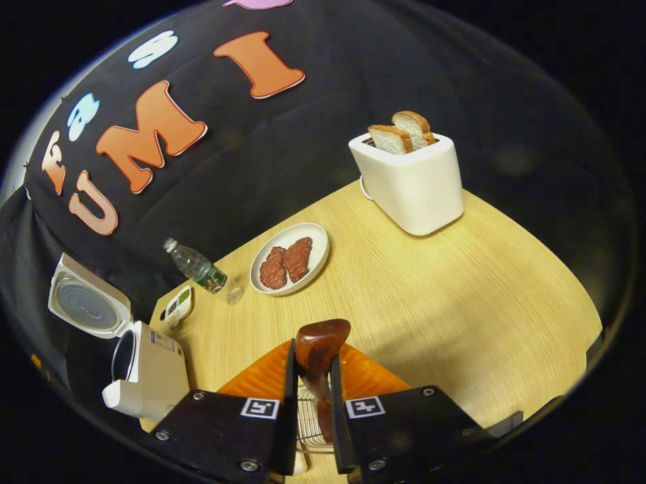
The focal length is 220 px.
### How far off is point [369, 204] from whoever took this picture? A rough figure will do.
0.48 meters

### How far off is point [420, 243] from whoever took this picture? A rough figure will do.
0.33 meters

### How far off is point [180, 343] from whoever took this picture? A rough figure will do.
0.43 meters

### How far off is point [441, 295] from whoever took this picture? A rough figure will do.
0.25 meters

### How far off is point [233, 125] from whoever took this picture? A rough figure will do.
0.48 meters

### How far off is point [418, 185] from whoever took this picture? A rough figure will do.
0.26 meters

